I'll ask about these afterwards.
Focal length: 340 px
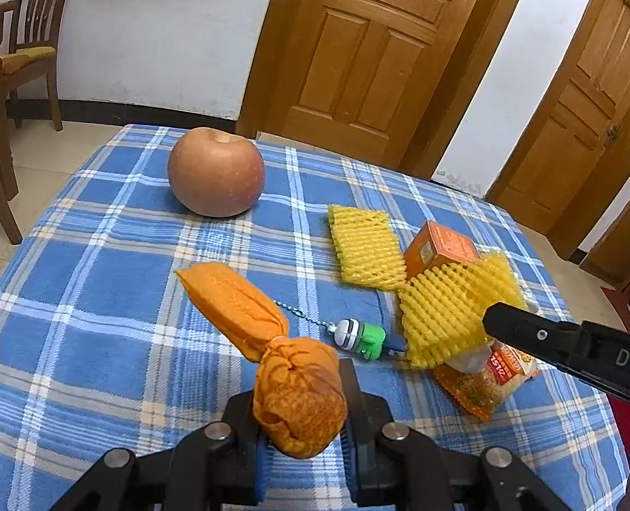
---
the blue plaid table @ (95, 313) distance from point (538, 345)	24 centimetres
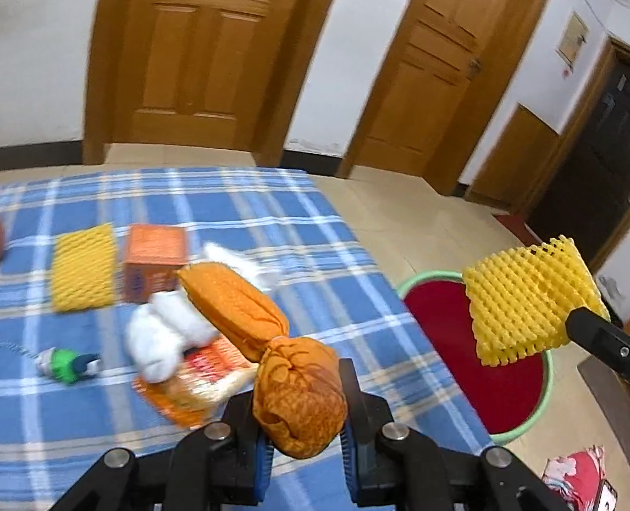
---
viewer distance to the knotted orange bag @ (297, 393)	7 centimetres
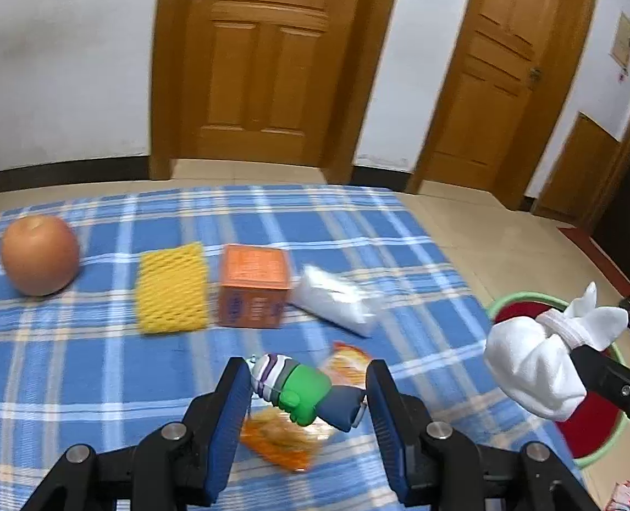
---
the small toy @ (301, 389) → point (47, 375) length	20 centimetres
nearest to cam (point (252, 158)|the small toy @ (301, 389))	the small toy @ (301, 389)
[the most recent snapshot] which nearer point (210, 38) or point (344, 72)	point (210, 38)
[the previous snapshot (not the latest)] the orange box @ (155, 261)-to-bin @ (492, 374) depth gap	24 centimetres
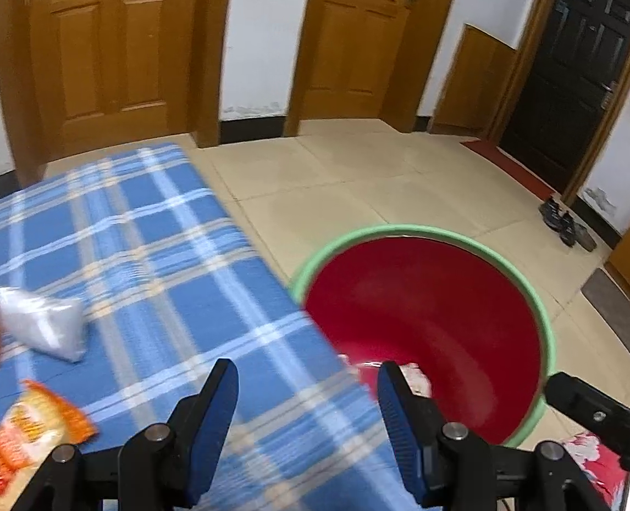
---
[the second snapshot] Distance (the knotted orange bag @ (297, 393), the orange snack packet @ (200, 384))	14 centimetres
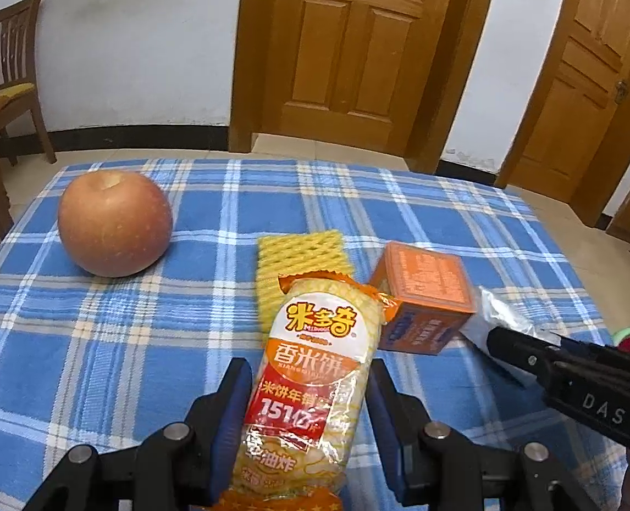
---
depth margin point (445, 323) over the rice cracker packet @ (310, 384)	6 centimetres
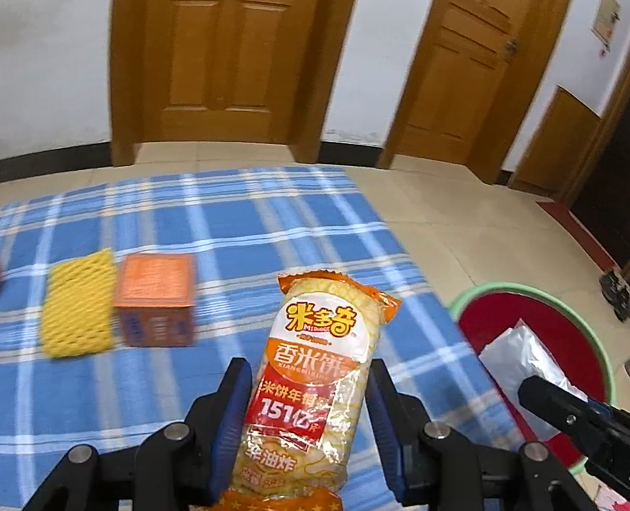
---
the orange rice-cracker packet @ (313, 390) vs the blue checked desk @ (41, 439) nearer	the orange rice-cracker packet
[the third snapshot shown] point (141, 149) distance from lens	136 centimetres
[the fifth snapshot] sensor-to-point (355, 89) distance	150 centimetres
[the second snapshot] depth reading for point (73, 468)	13 centimetres
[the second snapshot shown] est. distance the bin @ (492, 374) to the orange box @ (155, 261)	49 centimetres
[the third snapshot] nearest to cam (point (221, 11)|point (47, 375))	point (47, 375)
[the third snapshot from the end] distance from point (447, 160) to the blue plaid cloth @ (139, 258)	205 centimetres
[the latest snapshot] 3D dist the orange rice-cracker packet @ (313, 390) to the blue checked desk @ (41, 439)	18 centimetres
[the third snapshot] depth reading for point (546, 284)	145 centimetres
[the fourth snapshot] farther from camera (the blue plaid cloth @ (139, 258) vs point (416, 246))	point (416, 246)
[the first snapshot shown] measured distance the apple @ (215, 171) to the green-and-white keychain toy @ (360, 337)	15 centimetres
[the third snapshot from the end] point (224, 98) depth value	139 centimetres
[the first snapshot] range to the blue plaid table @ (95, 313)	17 centimetres
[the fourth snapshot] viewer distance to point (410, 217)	137 centimetres
